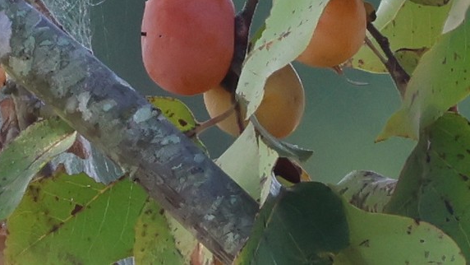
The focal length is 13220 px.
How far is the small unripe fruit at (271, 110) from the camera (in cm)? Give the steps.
Opposite edges: (203, 100), (305, 100)
Actual size ≈ 3.0 cm
Size in the image = 305 - 203 = 102 px
Depth = focal length × actual size / size in the image = 13220 × 3.0 / 102 = 388.8 cm
